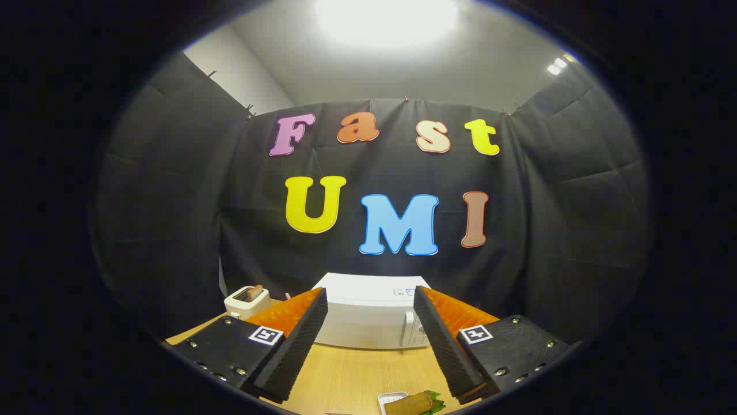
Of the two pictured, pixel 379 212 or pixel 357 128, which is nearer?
pixel 379 212

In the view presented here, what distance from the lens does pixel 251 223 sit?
0.859m

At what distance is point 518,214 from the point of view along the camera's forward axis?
75.9 centimetres

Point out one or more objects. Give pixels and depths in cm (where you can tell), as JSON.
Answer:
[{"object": "small white tray", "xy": [389, 397]}, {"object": "white box-shaped microwave", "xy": [368, 314], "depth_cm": 46.0}, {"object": "light wooden table", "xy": [357, 374]}, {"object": "small cream-coloured toaster", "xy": [247, 301], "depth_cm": 50.8}]

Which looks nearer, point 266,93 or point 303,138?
point 303,138

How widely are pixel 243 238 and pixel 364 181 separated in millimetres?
748

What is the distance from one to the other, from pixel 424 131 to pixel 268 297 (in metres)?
1.163

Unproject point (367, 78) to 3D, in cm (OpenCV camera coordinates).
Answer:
(-7.2, -180.9, 163.2)

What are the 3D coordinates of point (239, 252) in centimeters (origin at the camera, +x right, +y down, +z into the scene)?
(-74.9, 23.8, 84.4)

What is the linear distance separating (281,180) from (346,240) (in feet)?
1.624

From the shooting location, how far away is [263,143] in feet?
3.031

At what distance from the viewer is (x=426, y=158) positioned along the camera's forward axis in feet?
2.831

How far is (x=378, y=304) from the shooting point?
18.57 inches

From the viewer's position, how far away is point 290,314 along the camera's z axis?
0.095 m

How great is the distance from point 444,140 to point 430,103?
344mm

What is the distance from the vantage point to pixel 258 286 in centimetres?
59.8

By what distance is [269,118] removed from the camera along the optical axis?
0.947 metres

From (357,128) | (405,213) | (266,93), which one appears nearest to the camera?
(405,213)
